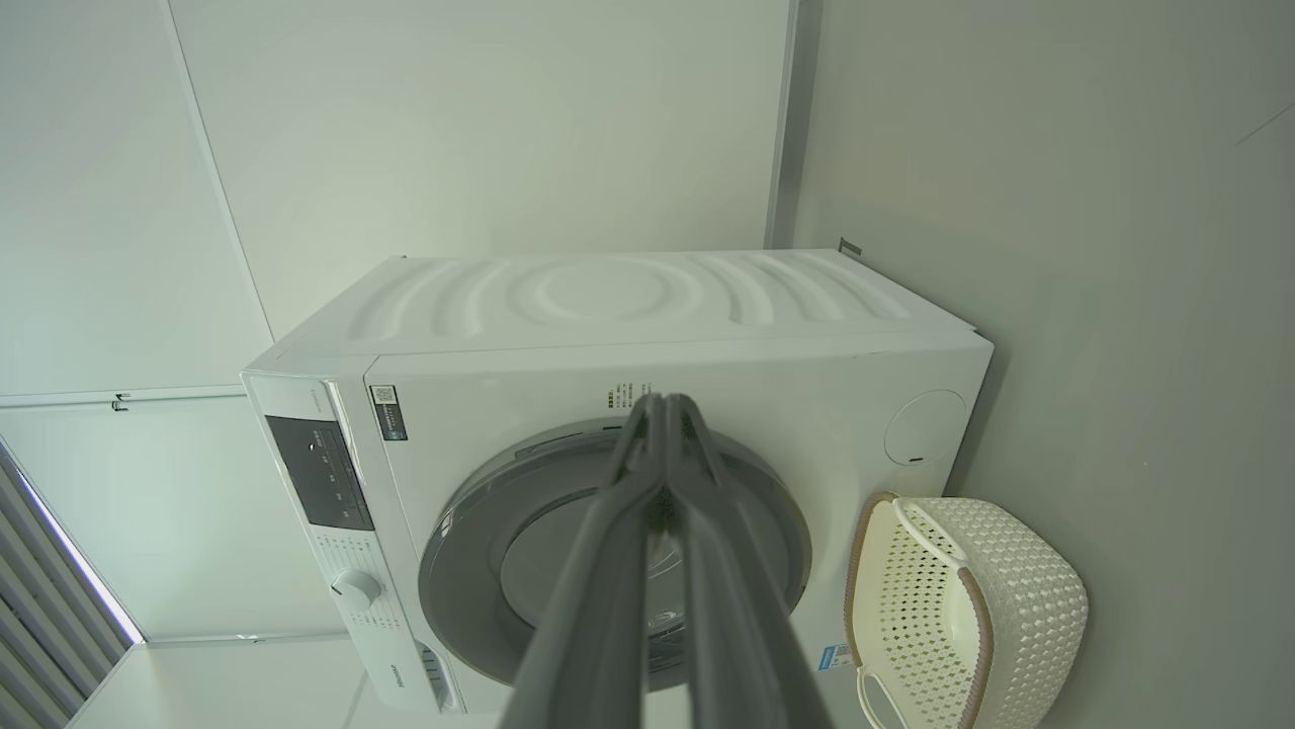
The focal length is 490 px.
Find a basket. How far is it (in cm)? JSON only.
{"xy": [982, 646], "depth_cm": 45.9}
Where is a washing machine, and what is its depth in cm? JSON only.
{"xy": [442, 396], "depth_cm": 50.3}
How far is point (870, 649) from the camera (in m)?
0.706
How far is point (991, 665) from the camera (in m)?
0.460
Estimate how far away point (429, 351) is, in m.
0.535
